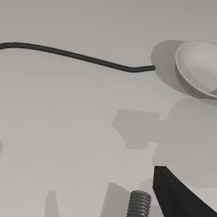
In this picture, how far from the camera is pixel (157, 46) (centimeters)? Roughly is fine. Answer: 43
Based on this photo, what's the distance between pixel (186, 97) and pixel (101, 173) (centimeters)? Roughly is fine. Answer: 16
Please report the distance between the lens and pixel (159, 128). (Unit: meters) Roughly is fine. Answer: 0.35
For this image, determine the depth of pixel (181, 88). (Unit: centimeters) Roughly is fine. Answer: 40
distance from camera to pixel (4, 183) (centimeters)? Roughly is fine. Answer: 27
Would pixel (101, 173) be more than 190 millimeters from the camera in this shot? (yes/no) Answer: Yes.
